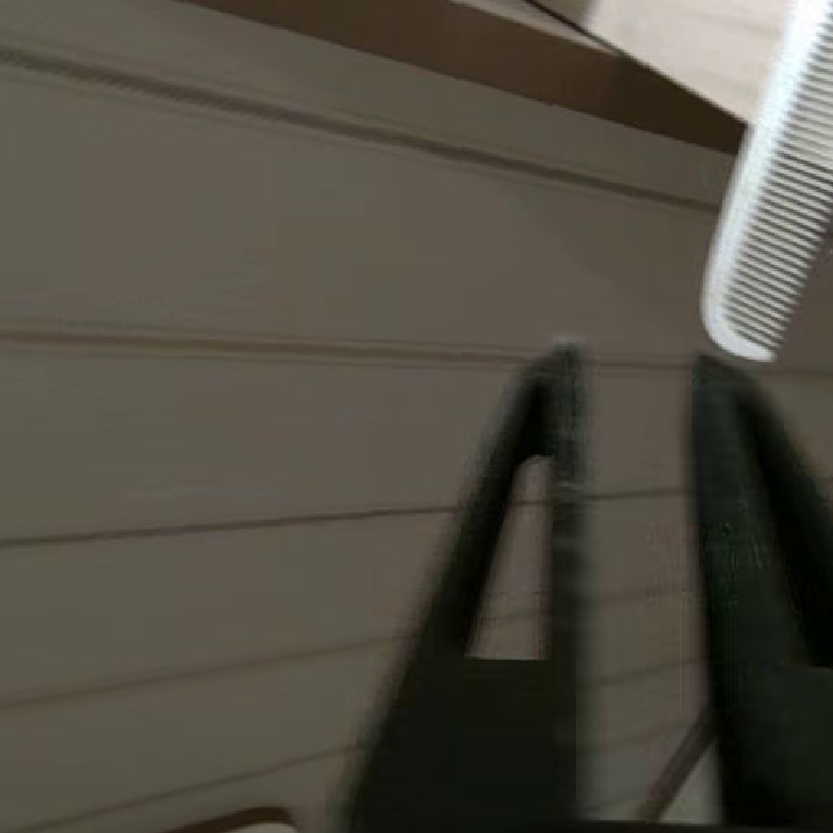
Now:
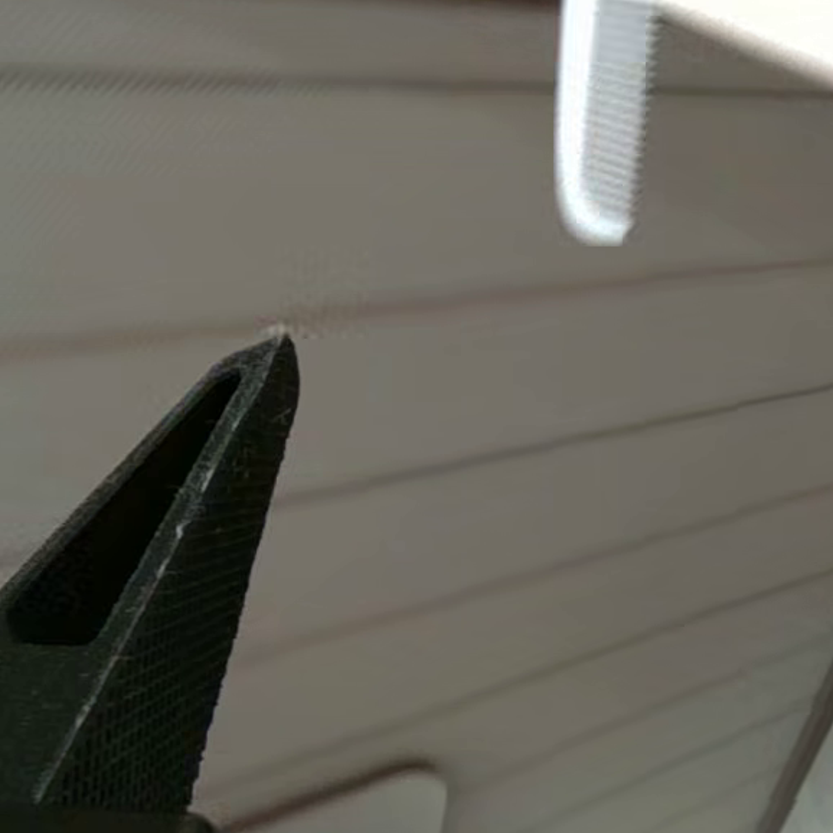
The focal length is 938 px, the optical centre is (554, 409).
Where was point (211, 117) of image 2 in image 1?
[247, 137]
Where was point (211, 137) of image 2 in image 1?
[242, 156]
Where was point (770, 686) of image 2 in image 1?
[618, 767]
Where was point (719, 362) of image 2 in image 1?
[642, 448]
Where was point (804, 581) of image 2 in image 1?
[670, 667]
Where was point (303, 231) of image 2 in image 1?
[303, 261]
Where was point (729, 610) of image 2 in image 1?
[599, 687]
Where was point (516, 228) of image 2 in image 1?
[496, 293]
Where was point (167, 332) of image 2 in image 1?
[149, 336]
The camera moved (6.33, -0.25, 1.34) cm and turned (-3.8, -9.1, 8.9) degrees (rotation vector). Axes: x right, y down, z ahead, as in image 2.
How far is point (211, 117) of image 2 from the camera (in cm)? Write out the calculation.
Same point in image 1: (247, 137)
Lens distortion: small
Without the rotation = (247, 137) rotated by (3.8, 9.1, -8.9) degrees = (359, 120)
Disparity in x = 359 − 211 = 148 px
Pixels from centre = 359 − 554 = -195 px
Depth = (focal length × move right − pixels from centre × move ahead) ÷ disparity = (938 × 6.33 − (-195) × 1.34) ÷ 148 = (5937.54 − (-261.3)) ÷ 148 = 6198.84 ÷ 148 = 41.9 cm
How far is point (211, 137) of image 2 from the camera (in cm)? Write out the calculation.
Same point in image 1: (242, 156)
Lens distortion: small
Without the rotation = (242, 156) rotated by (3.8, 9.1, -8.9) degrees = (357, 140)
Disparity in x = 357 − 211 = 146 px
Pixels from centre = 357 − 554 = -197 px
Depth = (focal length × move right − pixels from centre × move ahead) ÷ disparity = (938 × 6.33 − (-197) × 1.34) ÷ 146 = (5937.54 − (-263.98)) ÷ 146 = 6201.52 ÷ 146 = 42.5 cm
